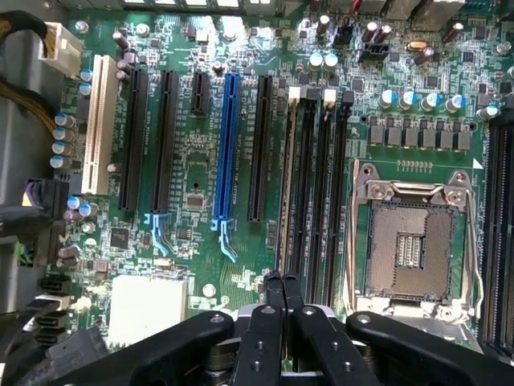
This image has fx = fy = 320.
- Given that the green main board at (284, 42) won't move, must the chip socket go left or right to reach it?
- Left.
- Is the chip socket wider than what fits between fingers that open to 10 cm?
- No.
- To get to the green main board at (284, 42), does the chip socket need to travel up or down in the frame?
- Up.
